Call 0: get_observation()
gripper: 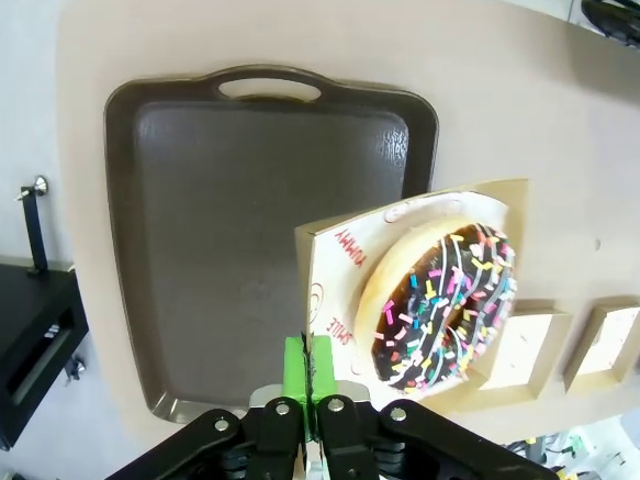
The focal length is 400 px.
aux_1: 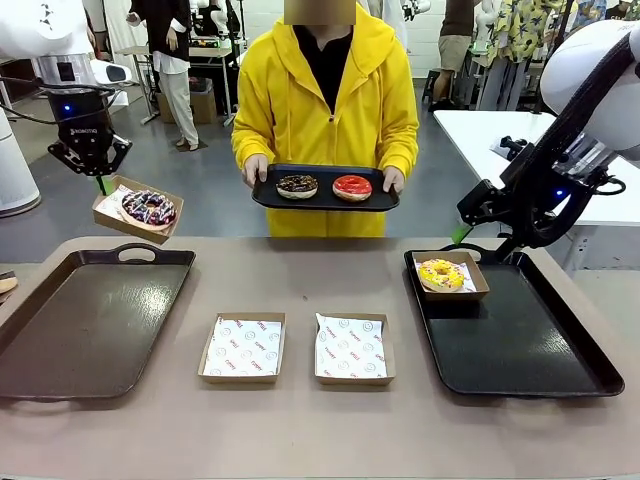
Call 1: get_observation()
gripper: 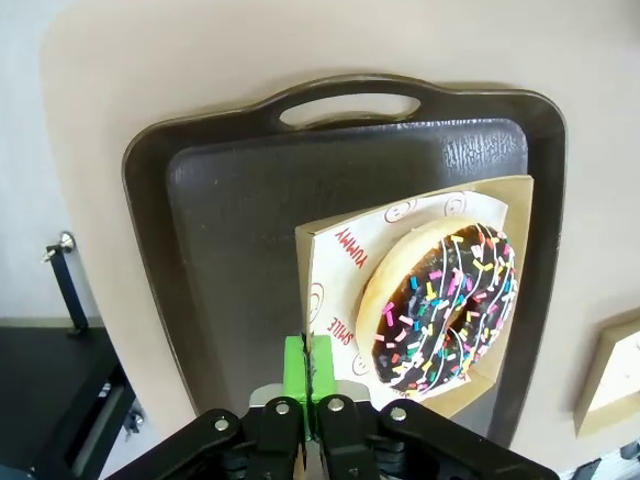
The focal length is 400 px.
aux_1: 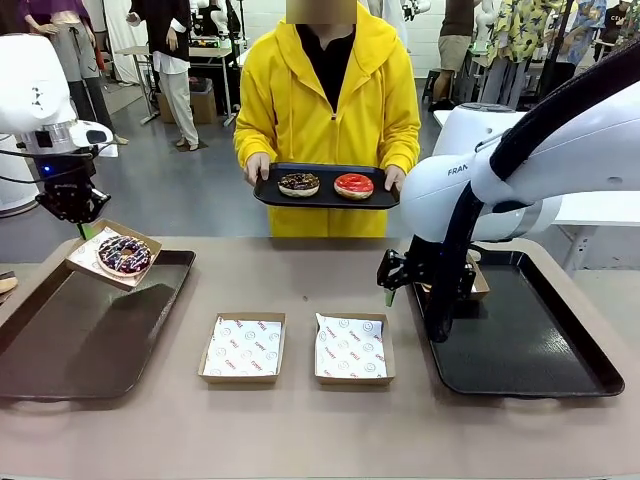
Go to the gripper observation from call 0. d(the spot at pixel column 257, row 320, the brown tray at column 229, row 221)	11 centimetres
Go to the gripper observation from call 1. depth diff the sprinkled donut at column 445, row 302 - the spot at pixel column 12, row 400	-68 centimetres
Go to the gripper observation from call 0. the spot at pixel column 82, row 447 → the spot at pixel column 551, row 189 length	234 centimetres
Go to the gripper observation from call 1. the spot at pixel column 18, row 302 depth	122 centimetres
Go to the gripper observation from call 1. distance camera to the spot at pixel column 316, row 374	12 centimetres
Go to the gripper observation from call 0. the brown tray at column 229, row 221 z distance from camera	37 centimetres
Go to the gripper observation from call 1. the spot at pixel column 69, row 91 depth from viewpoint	23 centimetres
